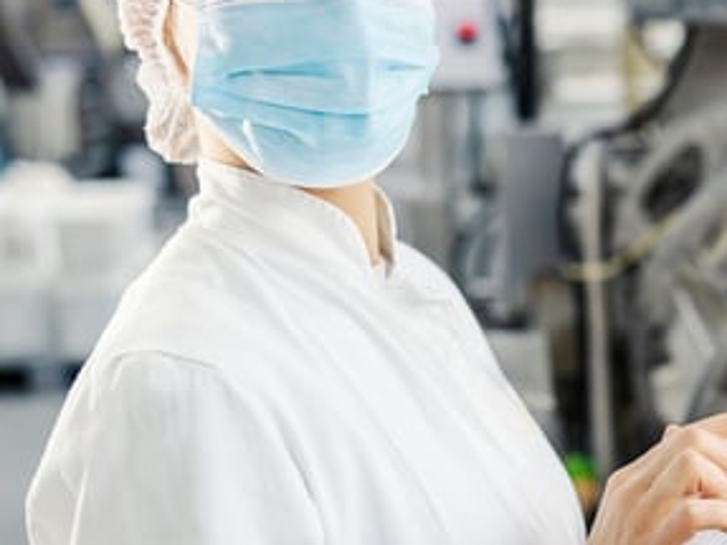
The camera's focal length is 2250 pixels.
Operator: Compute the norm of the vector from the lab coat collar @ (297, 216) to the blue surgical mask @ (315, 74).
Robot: 0.08 m
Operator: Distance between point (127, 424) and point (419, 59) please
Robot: 0.29 m
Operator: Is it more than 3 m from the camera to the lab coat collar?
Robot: no
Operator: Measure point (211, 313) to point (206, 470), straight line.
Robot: 0.10 m
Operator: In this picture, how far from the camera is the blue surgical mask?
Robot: 1.25 m
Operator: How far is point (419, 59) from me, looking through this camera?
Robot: 1.29 m
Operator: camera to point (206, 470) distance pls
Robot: 1.13 m
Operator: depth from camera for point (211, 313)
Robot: 1.19 m
